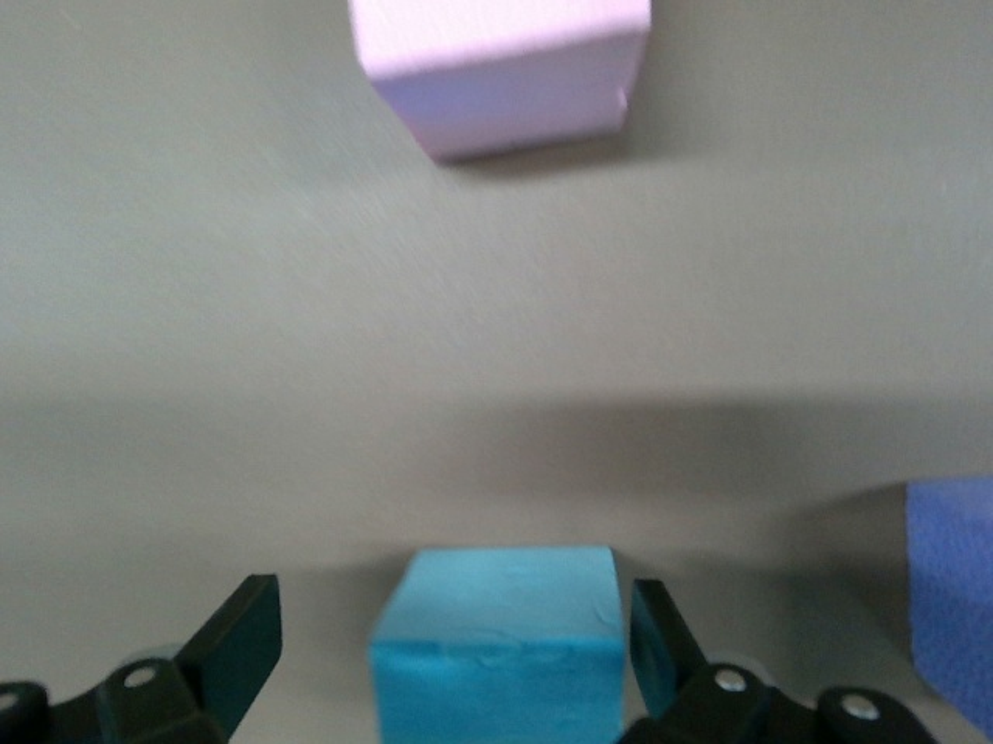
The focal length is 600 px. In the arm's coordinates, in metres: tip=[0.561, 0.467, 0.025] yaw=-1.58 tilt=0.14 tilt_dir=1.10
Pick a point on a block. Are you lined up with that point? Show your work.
Block: at (498, 642)
Where the gripper would land: (460, 592)
Gap right in the image ≈ 0.014 m
Gap up in the image ≈ 0.000 m
Image right, in the arm's axes = (cos(yaw), sin(yaw)) = (cos(-1.58), sin(-1.58)) = (-0.009, -1.000)
Image up, in the arm's axes = (-sin(yaw), cos(yaw)) = (1.000, -0.009)
Move = gap right × image right + gap up × image up = 0.014 × (-0.009, -1.000) + 0.000 × (1.000, -0.009) = (0.000, -0.014) m
New position = tip + move = (0.561, 0.467) + (0.000, -0.014) = (0.561, 0.453) m
Distance to move = √(0.000² + (-0.014)²) = 0.014 m
Lined up (within 0.02 m)? 0.014 < 0.02, so yes
